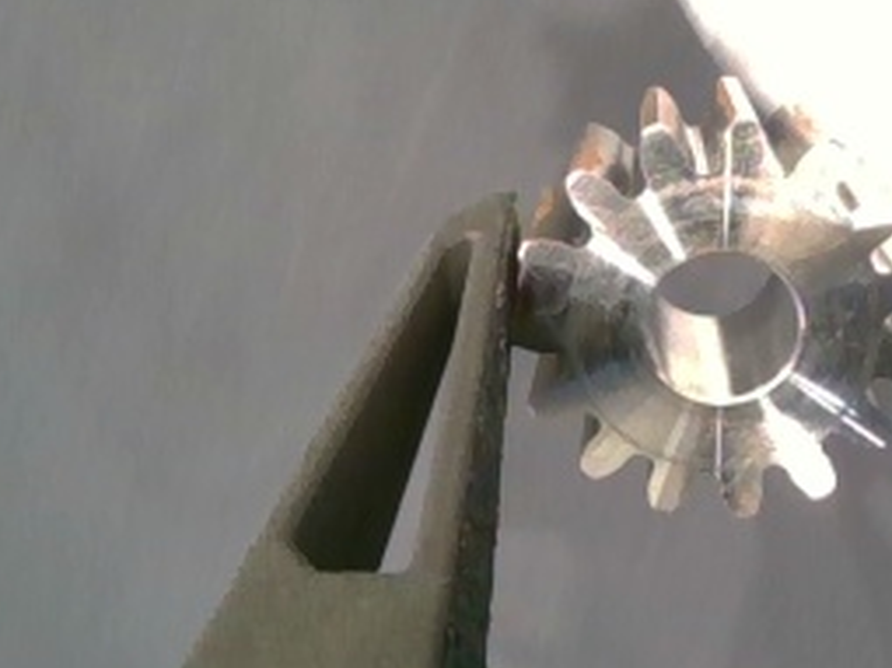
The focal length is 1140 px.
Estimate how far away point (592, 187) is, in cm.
11.0
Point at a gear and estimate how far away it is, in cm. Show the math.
Position in the image: (666, 306)
Opposite edges: (542, 211), (870, 391)
Apparent size = √((870 − 542)² + (391 − 211)²) = 374 px
Actual size ≈ 3.7 cm
Distance = focal length × actual size ÷ apparent size = 1140 × 3.7 ÷ 374 = 11.3 cm
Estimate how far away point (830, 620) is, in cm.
23.3
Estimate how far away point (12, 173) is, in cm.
21.8
